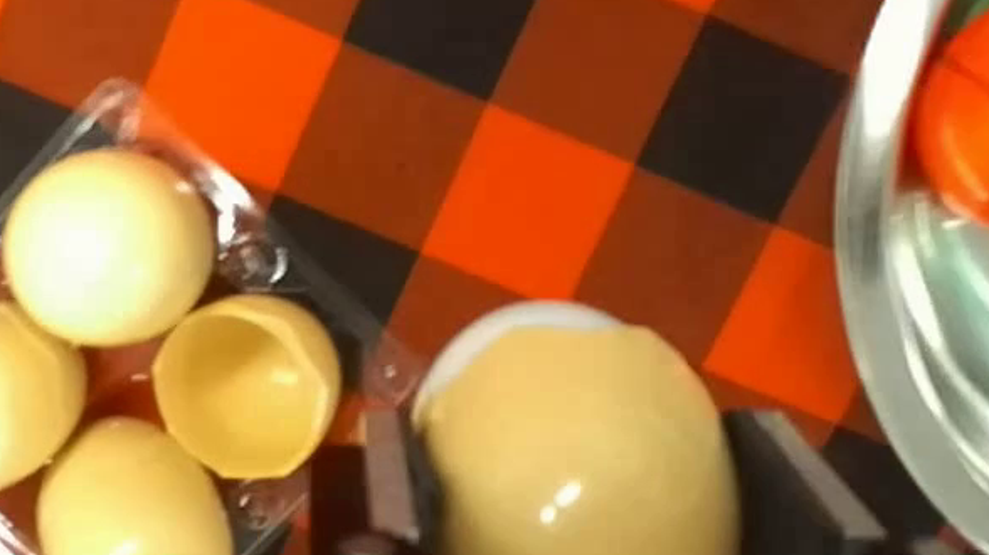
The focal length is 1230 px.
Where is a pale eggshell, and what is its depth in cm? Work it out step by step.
Position in the image: (132, 513)
Edge pixels: (39, 539), (209, 478)
Size in the image = sqrt((209 - 39)^2 + (539 - 478)^2) = 181 px
Physical size: about 4.1 cm
Distance = focal length * physical size / size in the image = 1230 * 4.1 / 181 = 27.9 cm
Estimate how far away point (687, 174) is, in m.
0.313
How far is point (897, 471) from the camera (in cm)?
32.9
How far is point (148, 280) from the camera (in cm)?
26.4
